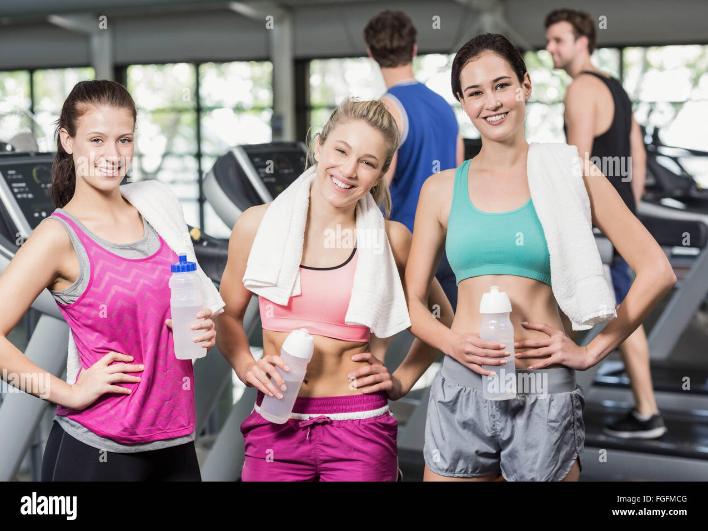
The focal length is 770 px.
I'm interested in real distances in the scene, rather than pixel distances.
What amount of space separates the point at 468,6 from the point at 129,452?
30.1ft

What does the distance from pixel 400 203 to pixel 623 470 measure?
4.84 feet

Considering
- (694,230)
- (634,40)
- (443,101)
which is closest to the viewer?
(443,101)

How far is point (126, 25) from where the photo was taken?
11108 mm

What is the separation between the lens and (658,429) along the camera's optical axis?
315 cm

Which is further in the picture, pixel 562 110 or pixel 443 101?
pixel 562 110

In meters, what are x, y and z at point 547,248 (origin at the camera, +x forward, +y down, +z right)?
(1.33, -0.03, 0.33)

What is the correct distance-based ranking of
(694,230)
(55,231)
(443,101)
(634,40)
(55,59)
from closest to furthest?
1. (55,231)
2. (443,101)
3. (694,230)
4. (634,40)
5. (55,59)

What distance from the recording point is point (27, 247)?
4.18ft

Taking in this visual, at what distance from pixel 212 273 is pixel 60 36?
34.4 feet

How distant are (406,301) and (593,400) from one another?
2.65 m

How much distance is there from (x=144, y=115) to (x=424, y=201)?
11.0m

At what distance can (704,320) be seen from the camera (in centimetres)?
699

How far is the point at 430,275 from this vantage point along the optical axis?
4.78 ft

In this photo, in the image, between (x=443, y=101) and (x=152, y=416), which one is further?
(x=443, y=101)

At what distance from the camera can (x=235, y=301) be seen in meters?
1.51

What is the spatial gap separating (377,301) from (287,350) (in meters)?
0.19

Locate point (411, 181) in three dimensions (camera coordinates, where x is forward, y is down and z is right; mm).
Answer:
(2307, -250, 173)

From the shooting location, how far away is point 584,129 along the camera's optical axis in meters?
2.67

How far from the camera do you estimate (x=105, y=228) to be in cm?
134

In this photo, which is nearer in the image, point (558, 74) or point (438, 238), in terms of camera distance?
point (438, 238)

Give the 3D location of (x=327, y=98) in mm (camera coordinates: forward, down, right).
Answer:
(10844, -2348, -375)

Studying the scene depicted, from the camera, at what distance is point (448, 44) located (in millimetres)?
9649
